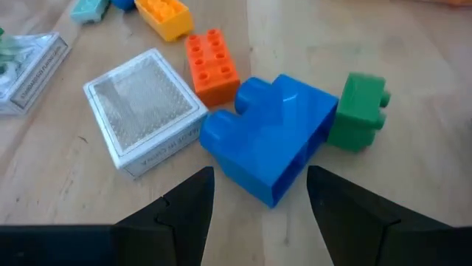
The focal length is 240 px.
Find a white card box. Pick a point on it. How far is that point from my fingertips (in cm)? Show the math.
Where the fingertips would meet: at (260, 174), depth ≈ 10.9 cm
White card box: at (144, 111), depth ≈ 16.3 cm
Ahead = object depth - fingertip depth = 16.3 - 10.9 = 5.4 cm
Right of the fingertips ≈ -7.5 cm
Down from the fingertips ≈ -3.4 cm
Distance = √(ahead² + right² + down²) = √(5.4² + (-7.5)² + (-3.4)²) = 9.8 cm
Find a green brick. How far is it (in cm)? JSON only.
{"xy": [358, 111], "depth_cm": 12.2}
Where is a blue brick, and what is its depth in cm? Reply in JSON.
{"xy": [273, 144], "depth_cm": 11.9}
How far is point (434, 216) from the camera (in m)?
0.118
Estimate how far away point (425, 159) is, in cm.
13.4
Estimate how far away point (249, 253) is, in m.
0.121
